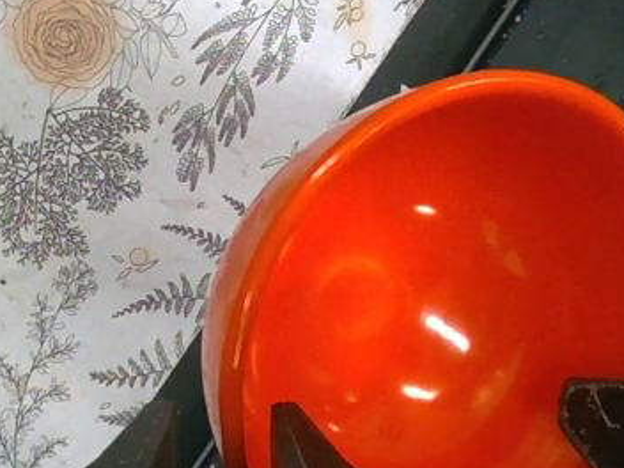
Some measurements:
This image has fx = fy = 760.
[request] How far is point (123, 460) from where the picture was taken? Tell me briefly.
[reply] From the lens, point (123, 460) is about 103 millimeters away.
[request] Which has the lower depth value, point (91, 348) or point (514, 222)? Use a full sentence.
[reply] In this photo, of point (91, 348) and point (514, 222), the one closer to the camera is point (514, 222).
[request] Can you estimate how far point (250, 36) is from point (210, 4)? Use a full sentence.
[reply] In the real scene, point (210, 4) and point (250, 36) are separated by 19 millimeters, point to point.
